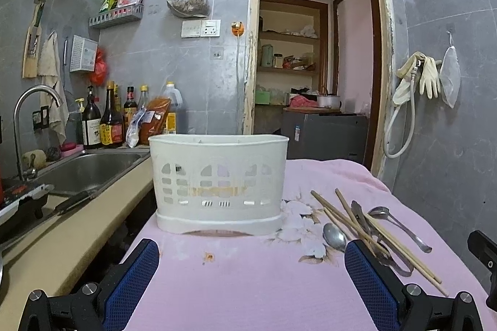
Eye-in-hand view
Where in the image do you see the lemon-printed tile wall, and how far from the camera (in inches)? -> I don't see a lemon-printed tile wall.
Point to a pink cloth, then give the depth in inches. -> [248, 302], 7.4 in
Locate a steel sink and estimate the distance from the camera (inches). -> [89, 168], 26.7 in
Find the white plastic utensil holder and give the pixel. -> [218, 182]
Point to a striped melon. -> I'd need a view that shows the striped melon, and this one doesn't.
